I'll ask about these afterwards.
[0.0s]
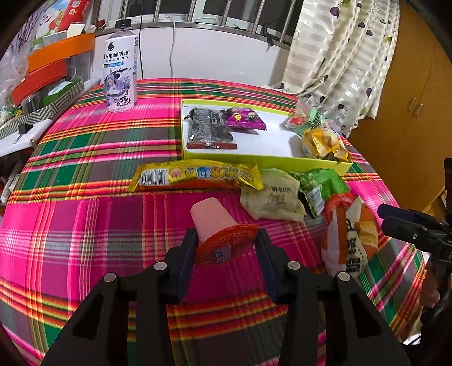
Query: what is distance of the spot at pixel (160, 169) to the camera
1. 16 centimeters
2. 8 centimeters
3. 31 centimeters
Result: 1
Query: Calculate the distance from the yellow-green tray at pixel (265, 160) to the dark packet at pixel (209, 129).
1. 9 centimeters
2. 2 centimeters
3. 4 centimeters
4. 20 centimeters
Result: 1
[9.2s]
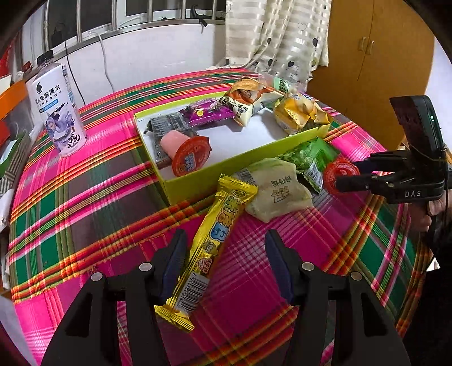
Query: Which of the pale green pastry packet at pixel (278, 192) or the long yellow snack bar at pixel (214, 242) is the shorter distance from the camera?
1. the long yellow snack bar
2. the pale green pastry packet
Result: 1
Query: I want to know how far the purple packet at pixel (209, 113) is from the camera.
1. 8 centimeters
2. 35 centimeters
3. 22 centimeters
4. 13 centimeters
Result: 3
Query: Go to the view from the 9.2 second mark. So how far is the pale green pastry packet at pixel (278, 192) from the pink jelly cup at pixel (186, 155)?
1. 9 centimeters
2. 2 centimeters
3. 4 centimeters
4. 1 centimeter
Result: 1
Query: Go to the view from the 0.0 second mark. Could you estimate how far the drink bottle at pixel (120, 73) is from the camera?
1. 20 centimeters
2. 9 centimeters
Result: 1
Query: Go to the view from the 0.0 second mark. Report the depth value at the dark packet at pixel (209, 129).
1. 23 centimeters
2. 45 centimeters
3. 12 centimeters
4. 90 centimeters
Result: 1
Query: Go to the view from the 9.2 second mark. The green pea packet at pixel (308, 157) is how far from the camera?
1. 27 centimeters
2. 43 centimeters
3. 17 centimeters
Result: 3
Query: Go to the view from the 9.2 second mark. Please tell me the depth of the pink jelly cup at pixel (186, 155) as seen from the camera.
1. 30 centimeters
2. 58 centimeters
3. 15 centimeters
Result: 3
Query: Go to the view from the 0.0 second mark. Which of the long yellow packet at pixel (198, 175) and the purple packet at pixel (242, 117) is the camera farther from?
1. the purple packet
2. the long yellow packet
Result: 1
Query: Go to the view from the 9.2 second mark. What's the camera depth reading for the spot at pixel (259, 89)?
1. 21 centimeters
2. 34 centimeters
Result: 1
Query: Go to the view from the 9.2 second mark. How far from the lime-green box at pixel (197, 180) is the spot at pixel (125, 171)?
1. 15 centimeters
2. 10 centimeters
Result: 2
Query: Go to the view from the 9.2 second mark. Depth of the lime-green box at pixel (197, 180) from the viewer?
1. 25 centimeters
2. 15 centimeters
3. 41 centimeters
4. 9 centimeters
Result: 2
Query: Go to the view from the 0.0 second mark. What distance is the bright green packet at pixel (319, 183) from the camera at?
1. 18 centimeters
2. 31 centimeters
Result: 1
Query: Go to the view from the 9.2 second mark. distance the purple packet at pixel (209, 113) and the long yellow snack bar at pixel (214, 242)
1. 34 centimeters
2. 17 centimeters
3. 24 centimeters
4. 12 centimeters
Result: 2
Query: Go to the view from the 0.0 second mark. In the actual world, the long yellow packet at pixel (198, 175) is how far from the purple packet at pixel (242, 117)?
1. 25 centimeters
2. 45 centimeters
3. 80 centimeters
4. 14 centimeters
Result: 4
